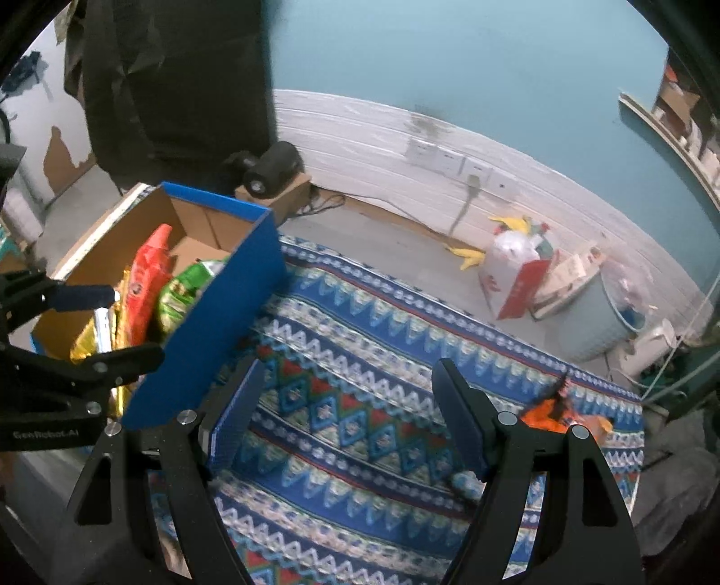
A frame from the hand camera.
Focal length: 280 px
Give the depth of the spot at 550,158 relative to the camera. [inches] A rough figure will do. 21 in
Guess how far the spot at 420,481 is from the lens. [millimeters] 239 mm
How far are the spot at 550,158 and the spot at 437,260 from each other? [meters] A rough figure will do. 0.50 m
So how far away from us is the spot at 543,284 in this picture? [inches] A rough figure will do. 28 in
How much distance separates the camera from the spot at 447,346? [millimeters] 315 mm
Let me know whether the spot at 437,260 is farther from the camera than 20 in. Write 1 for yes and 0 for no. 1
